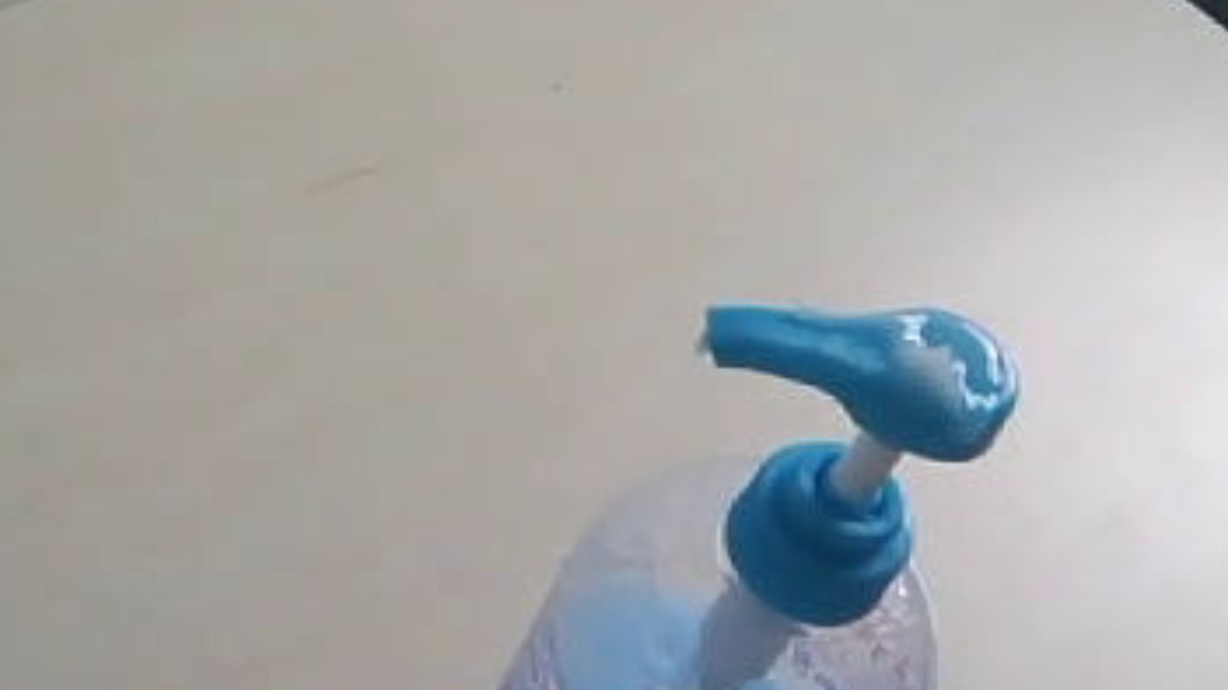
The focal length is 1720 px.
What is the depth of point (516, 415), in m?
0.614
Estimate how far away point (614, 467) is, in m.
0.609
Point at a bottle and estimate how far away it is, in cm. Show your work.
Location: (732, 628)
Opposite edges: (614, 506), (933, 689)
Apparent size = √((933 - 614)² + (689 - 506)²) = 368 px
Real size ≈ 7.8 cm
Depth = focal length · real size / apparent size = 1720 · 7.8 / 368 = 36.5 cm
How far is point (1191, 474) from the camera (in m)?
0.671
